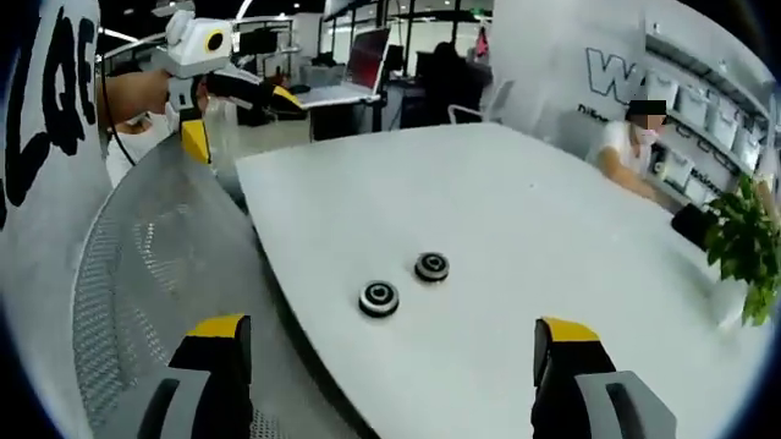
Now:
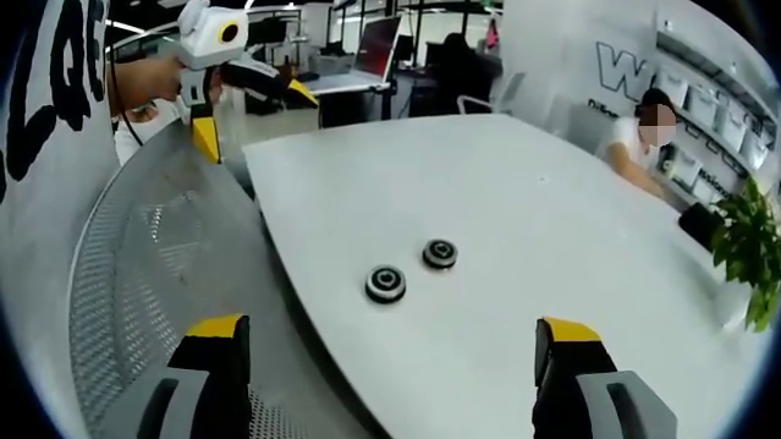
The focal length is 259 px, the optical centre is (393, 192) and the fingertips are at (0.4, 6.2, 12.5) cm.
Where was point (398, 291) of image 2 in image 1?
[391, 305]
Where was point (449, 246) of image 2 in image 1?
[441, 259]
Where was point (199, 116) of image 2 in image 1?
[188, 119]
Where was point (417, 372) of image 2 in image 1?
[411, 385]
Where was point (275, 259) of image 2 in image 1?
[269, 274]
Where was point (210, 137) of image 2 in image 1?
[199, 137]
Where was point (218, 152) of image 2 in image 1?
[208, 154]
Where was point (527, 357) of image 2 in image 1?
[524, 360]
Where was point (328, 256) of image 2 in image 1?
[320, 270]
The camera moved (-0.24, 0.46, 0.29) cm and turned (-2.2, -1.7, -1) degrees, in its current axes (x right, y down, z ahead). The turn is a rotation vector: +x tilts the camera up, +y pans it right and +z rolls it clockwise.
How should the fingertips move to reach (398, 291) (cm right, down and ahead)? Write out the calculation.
Same point in image 1: (391, 305)
Lens distortion: small
Corrected for the turn = (391, 305) rotated by (2.2, 1.7, 1) degrees = (397, 293)
Parallax in y = 293 - 291 = 2 px, too small to triangulate
Estimated depth ~ 25.2 cm
Right of the camera ~ 0.5 cm
Down from the camera ~ 10.1 cm
From the fingertips = (right, down, depth) - fingertips = (0.5, 10.1, 25.2) - (0.4, 6.2, 12.5) = (0.1, 3.9, 12.7) cm
Would closing now pinch that exact spot? no
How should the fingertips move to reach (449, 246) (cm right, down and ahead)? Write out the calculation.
Same point in image 1: (441, 259)
Lens distortion: small
Corrected for the turn = (441, 259) rotated by (2.2, 1.7, 1) degrees = (447, 250)
Parallax in y = 250 - 246 = 4 px, too small to triangulate
Estimated depth ~ 31.5 cm
Right of the camera ~ 7.0 cm
Down from the camera ~ 6.7 cm
From the fingertips = (right, down, depth) - fingertips = (7.0, 6.7, 31.5) - (0.4, 6.2, 12.5) = (6.6, 0.5, 19.0) cm
Would closing now pinch that exact spot? no
